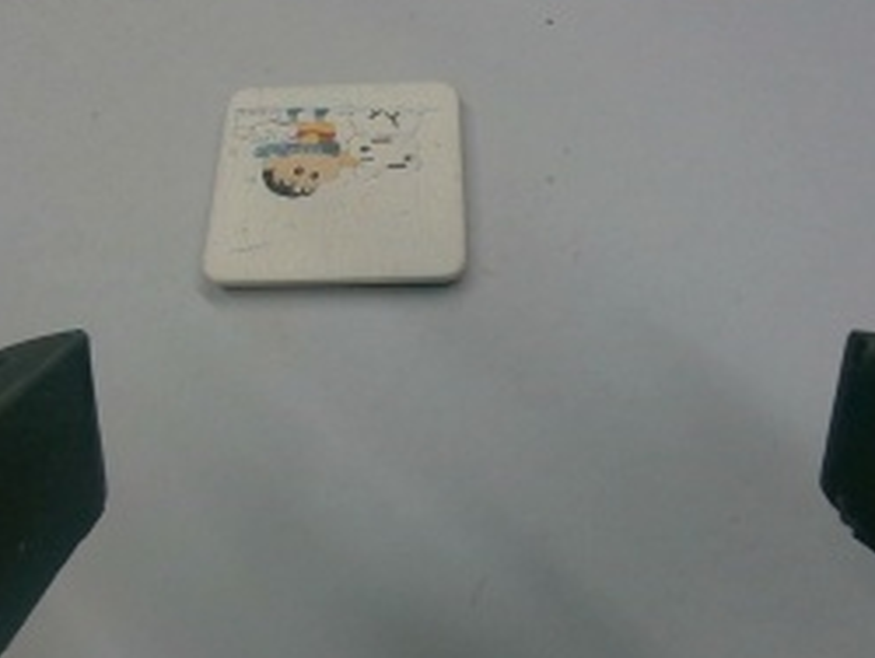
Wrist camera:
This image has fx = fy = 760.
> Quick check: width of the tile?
Around 58 millimeters
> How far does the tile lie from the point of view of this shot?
Around 176 millimeters
